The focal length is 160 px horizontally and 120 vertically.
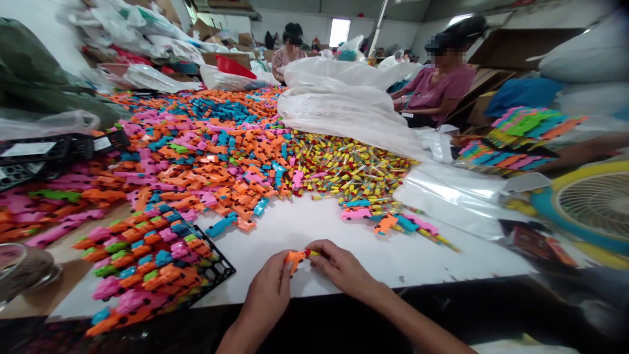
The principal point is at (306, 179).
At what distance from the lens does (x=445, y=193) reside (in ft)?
1.581

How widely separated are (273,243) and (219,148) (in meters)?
0.396

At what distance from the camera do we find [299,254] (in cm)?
28.6

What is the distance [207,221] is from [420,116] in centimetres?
121.8

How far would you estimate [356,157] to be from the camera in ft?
1.665

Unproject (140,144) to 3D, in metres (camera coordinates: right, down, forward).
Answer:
(-0.513, -0.144, 0.483)

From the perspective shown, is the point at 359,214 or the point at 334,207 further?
the point at 334,207

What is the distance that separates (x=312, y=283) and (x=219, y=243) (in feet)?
0.742

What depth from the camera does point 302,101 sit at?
60.3cm

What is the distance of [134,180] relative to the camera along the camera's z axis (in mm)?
446

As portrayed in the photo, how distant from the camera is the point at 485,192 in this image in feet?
1.655

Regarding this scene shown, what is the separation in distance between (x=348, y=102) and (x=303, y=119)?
29.1 cm

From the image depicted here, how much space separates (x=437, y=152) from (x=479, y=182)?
9.81 inches

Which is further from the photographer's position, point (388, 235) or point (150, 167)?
point (150, 167)

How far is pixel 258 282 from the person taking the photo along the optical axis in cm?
23.8

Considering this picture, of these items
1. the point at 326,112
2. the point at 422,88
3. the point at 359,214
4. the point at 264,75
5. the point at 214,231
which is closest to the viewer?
the point at 214,231

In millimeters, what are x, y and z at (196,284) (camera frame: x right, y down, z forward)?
(-164, 212, 236)

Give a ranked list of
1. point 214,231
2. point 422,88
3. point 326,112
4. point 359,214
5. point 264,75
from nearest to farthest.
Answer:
point 214,231
point 359,214
point 326,112
point 422,88
point 264,75

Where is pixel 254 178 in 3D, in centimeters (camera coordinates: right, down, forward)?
(-14.7, -0.2, 44.9)

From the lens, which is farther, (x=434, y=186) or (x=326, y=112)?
(x=326, y=112)

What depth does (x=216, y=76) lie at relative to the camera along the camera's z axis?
1.347 meters

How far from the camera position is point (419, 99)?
115.7 centimetres

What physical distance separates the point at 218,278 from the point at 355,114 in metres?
0.726
